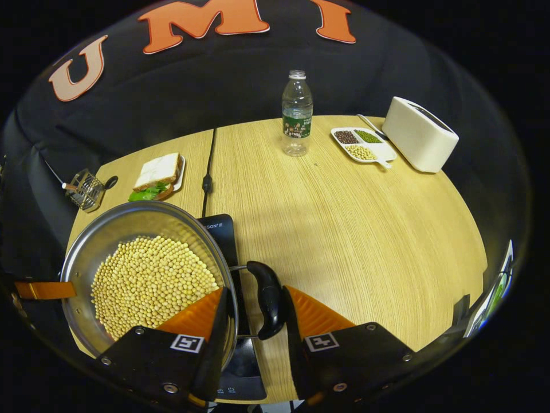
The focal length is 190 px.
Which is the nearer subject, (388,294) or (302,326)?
(302,326)

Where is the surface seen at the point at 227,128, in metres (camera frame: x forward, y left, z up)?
(0.533, 0.148, 0.290)

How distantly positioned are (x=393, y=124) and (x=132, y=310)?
2.604 ft

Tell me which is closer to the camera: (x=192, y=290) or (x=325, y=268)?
(x=192, y=290)

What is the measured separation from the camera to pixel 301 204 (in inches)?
13.24

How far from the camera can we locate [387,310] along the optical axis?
0.681 ft

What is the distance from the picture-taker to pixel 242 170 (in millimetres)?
396

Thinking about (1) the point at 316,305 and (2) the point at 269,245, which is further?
(2) the point at 269,245

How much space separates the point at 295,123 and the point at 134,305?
1.448 feet

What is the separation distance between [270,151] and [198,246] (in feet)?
1.103

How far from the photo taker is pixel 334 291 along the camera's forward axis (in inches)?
9.35

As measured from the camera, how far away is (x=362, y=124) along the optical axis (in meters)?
0.566

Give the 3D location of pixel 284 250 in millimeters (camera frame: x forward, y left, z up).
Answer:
(281, -16, -78)

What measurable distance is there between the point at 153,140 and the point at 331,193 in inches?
23.92

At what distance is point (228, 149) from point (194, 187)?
16.0cm

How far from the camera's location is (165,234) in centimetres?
20.3

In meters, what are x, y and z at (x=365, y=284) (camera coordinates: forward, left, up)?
(0.241, -0.147, -0.135)

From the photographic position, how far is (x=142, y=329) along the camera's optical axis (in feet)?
0.176

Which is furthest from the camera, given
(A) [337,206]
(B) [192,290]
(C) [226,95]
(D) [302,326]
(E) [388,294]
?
(C) [226,95]

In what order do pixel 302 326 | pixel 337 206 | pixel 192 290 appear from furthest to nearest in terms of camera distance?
pixel 337 206 > pixel 192 290 > pixel 302 326

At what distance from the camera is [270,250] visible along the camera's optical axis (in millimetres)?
280

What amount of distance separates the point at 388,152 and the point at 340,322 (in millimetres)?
519

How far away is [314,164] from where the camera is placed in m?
0.407
